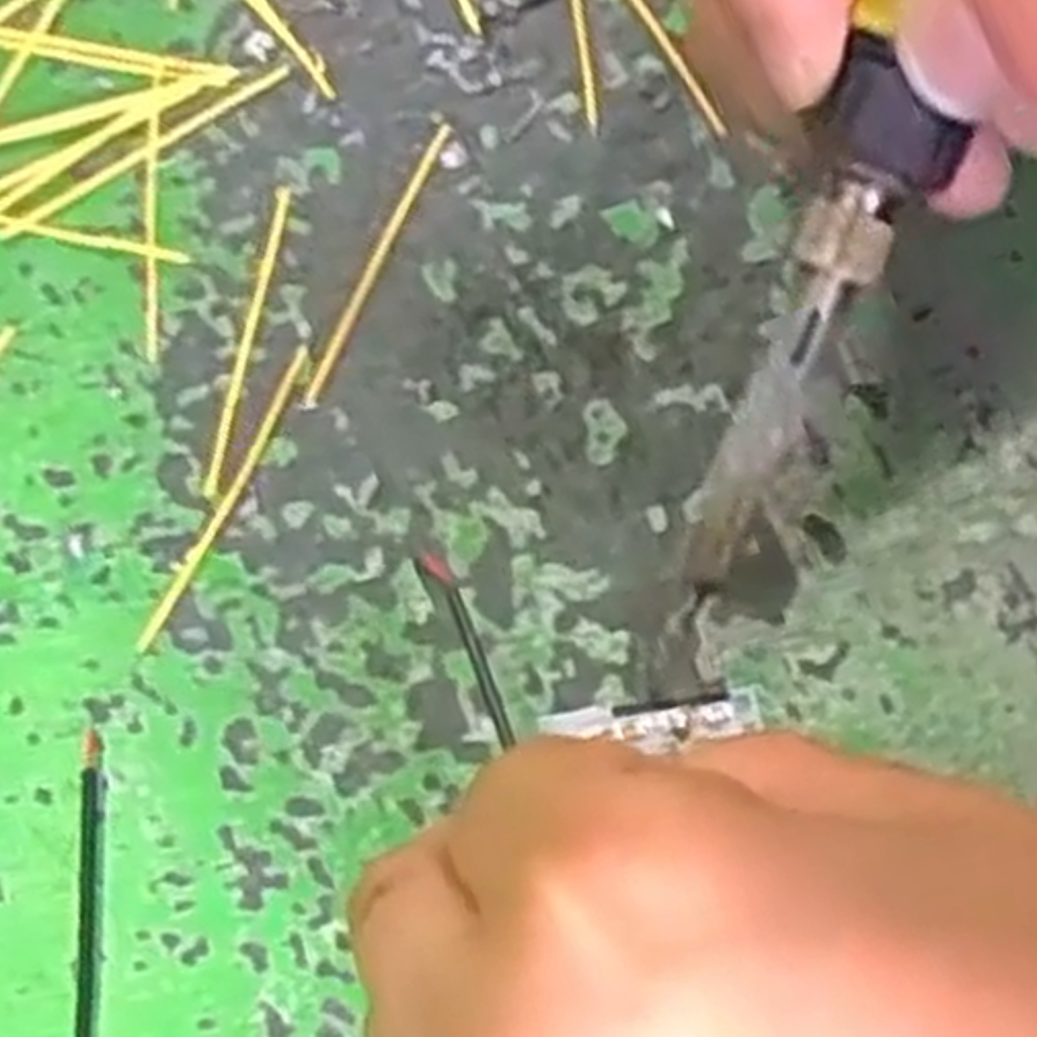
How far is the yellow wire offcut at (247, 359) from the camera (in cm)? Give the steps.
Edges: (288, 186), (205, 498)
True span ≈ 5.0 cm
Apparent span = √((288 - 205)² + (498 - 186)²) = 323 px
Focal length ≈ 1630 px
Depth = focal length · true span / apparent span = 1630 · 5.0 / 323 = 25.2 cm
